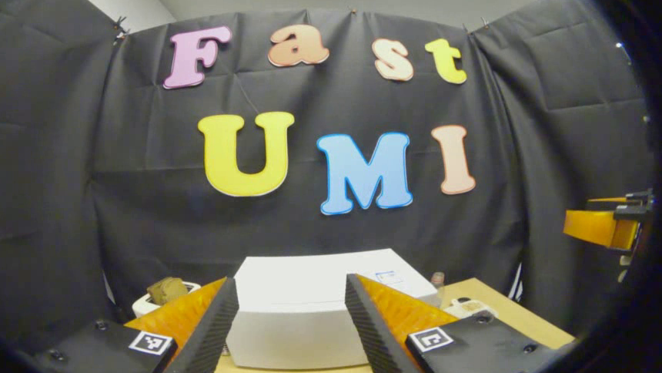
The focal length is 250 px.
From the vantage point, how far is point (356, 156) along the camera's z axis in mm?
879

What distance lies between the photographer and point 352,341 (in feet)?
1.349

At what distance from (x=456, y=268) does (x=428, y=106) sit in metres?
0.779

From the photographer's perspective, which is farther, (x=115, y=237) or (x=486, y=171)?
(x=486, y=171)

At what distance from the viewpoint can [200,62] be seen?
0.805 metres

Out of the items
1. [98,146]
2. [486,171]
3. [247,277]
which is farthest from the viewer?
[486,171]

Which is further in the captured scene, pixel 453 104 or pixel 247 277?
pixel 453 104

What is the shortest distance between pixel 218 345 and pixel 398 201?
85.5 centimetres

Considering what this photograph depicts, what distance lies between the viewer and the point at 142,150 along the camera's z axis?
2.281 ft

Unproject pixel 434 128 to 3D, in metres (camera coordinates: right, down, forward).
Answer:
(0.444, -0.263, 0.947)

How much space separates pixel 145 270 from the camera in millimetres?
683

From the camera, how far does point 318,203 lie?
0.843 meters

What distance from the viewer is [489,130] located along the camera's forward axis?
38.12 inches

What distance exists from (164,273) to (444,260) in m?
1.081

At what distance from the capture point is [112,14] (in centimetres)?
72.0

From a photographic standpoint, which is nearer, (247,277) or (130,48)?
(247,277)

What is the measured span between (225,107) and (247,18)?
0.575 metres

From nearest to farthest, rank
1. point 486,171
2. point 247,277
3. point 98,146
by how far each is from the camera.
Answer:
1. point 247,277
2. point 98,146
3. point 486,171

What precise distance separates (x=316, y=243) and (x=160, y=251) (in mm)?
568

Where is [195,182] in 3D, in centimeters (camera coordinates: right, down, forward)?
(-45.7, -1.0, 74.8)

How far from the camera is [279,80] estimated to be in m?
0.853

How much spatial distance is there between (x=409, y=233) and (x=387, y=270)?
372 mm

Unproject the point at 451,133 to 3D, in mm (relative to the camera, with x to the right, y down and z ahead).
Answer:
(525, -239, 945)
